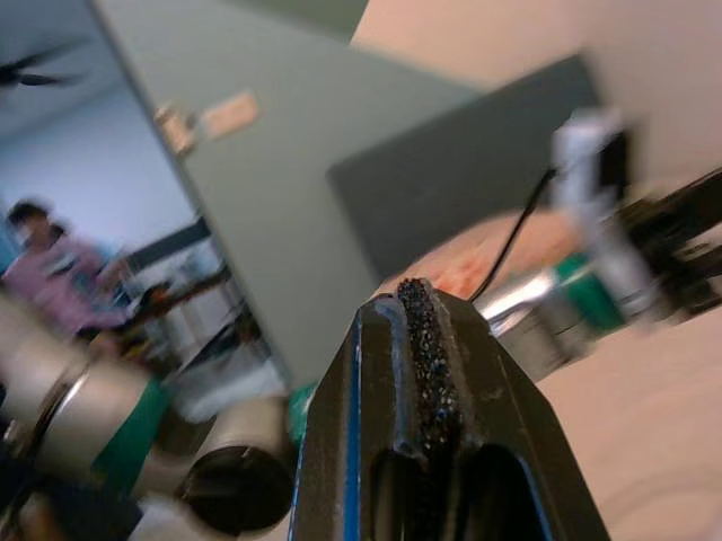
[request] I'd like the distance from the camera to the surface at (393,392). Measure in mm.
[reply] 66
[request] Which one is closer up, the surface at (144,466) or the surface at (428,326)?
[reply] surface at (428,326)
[request] Tell me how far it is between the surface at (428,326) and the surface at (168,413). Measure in mm.
[reply] 269
[request] Could you figure out which of the surface at (107,427) and the surface at (465,387) is farther away?
[reply] surface at (107,427)
[request] Range to the surface at (513,317) (mm)?
[reply] 266
[request] How far do you reckon the surface at (107,427) is from the surface at (144,466) (mm)?
[reply] 31
[request] depth from camera for the surface at (168,413)
Measure in mm.
[reply] 294
